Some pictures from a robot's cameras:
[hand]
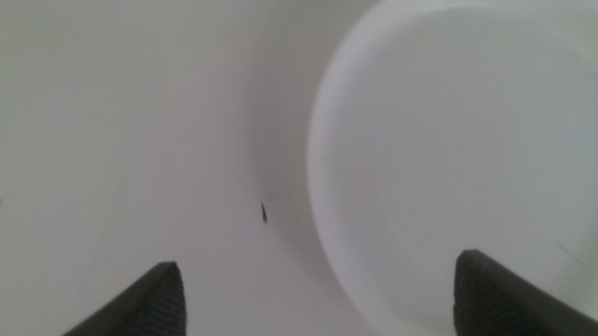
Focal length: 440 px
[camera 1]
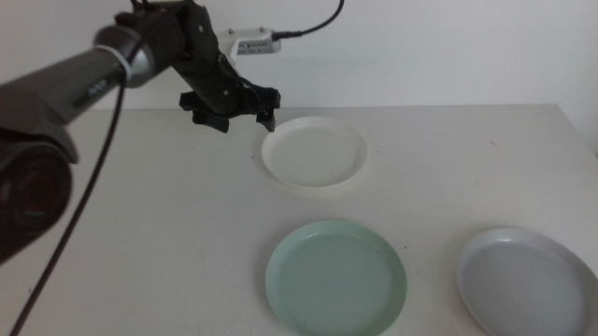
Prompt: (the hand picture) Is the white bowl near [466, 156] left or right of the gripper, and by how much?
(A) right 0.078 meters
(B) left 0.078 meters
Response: (A) right 0.078 meters

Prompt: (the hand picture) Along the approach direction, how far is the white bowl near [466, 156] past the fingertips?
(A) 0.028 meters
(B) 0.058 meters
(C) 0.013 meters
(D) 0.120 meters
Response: (D) 0.120 meters

